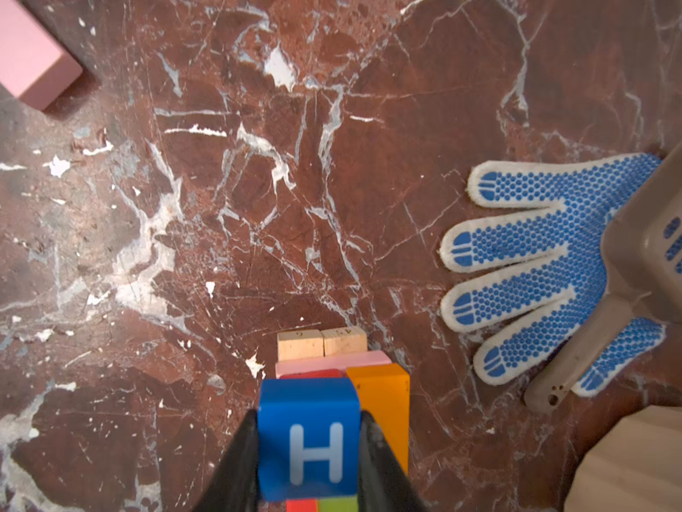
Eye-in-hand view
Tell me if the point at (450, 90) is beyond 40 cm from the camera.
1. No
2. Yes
1
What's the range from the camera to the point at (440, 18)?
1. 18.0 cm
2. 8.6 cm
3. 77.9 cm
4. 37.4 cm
1
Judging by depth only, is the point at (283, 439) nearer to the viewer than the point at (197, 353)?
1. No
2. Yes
2
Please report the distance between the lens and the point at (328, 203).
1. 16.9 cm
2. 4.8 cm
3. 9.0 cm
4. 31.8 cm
1
